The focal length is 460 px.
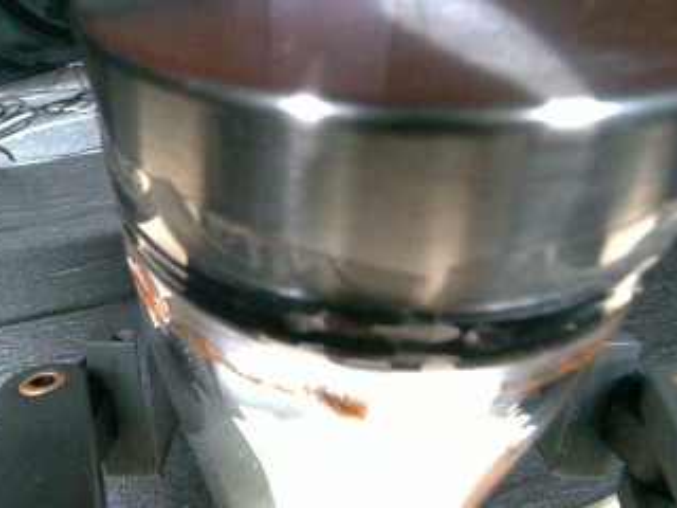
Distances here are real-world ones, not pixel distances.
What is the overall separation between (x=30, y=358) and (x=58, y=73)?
7.042ft

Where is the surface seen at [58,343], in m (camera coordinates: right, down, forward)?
(-0.098, 0.032, 0.152)

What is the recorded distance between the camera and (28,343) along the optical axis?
0.495ft

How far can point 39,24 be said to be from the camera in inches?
65.40

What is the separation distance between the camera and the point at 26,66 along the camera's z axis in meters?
1.726

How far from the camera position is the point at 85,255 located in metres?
0.178

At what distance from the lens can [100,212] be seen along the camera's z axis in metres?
0.195

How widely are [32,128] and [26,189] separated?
66.43 inches

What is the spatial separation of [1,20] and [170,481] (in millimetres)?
2113

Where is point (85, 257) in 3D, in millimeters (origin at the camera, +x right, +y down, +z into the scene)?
(-102, 1, 177)

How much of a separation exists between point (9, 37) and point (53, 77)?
0.203m

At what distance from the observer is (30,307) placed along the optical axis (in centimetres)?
16.0

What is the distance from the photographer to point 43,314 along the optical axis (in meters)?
0.158

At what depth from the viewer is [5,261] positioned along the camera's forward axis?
173mm

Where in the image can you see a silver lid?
(379, 191)
